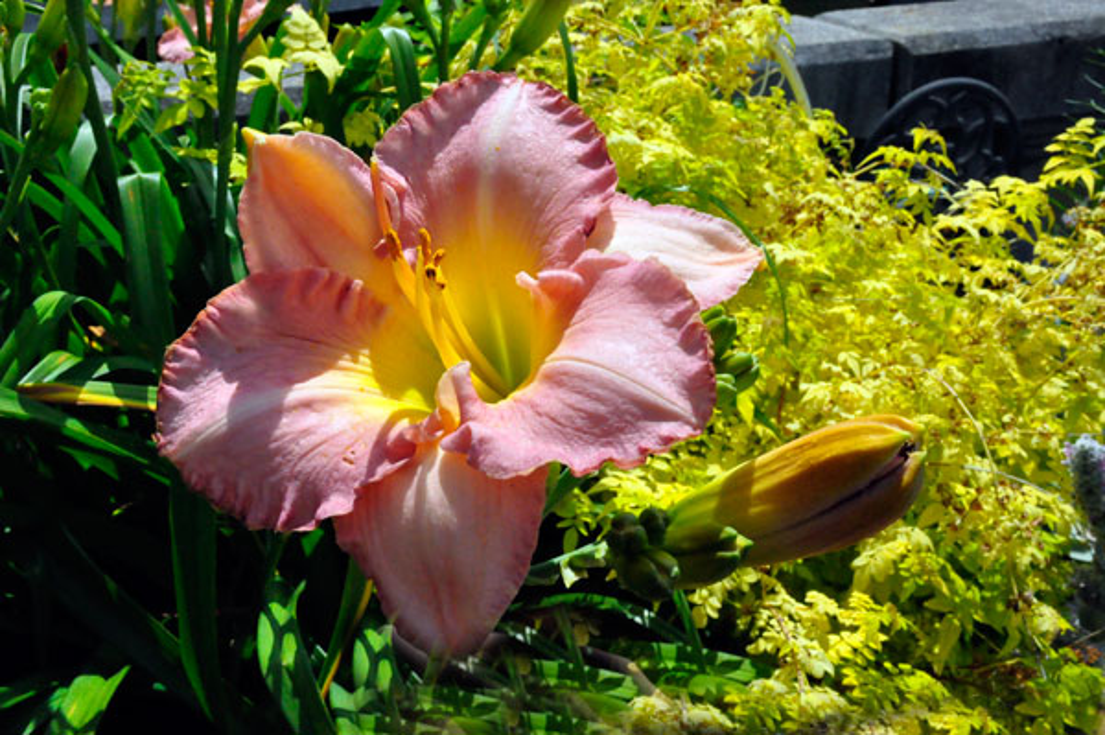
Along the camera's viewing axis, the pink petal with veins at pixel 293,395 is 0.42 m out.
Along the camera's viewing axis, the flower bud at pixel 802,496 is 0.43 m out.
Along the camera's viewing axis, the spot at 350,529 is 0.41 m out.
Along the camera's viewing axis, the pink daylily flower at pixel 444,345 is 0.45 m out.
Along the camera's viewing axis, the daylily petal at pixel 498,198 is 0.46 m out.
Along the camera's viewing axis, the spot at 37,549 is 0.52 m out.
